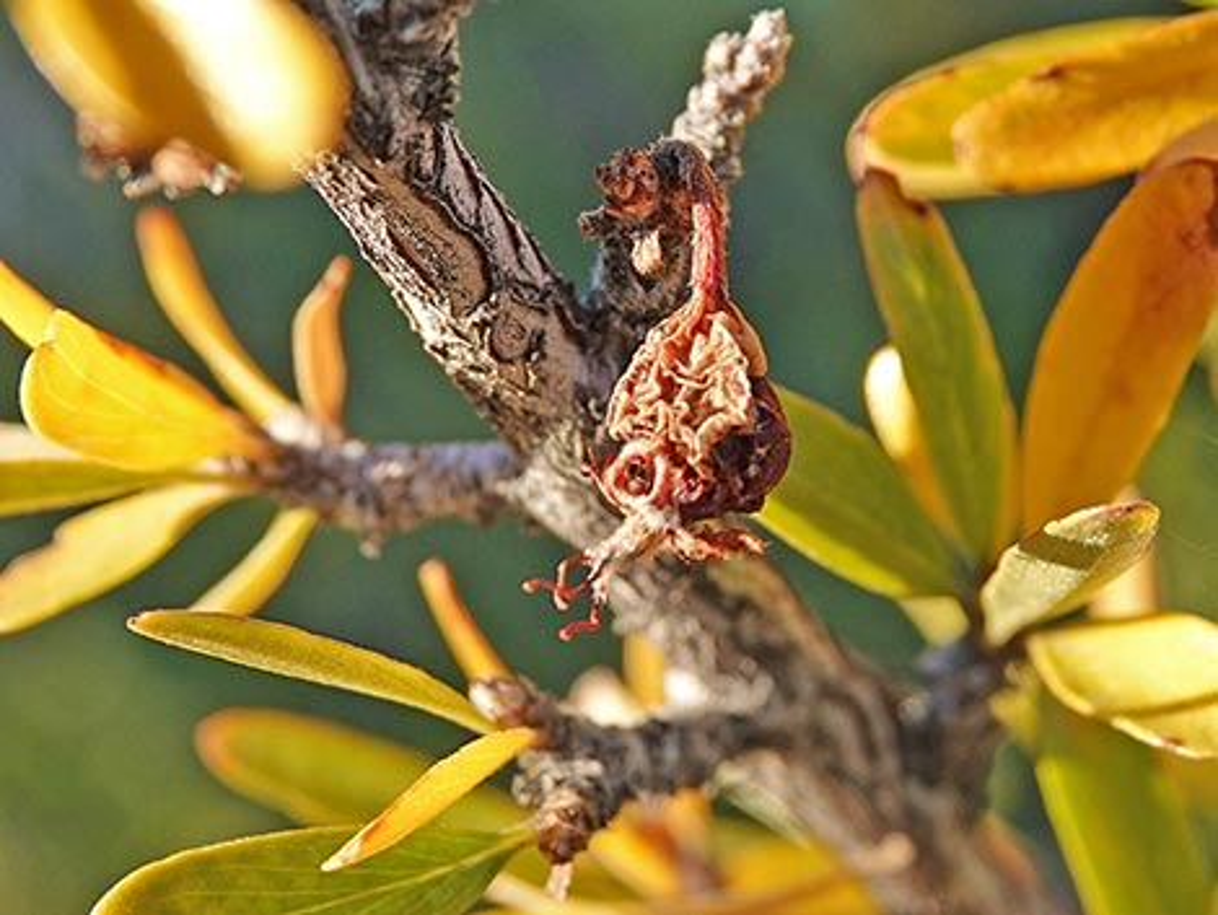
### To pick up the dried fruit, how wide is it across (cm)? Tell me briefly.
0.7 cm or so.

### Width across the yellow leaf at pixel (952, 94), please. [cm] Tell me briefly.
Probably around 0.7 cm.

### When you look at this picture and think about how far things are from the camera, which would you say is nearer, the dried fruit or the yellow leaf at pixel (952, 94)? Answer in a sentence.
The dried fruit is closer.

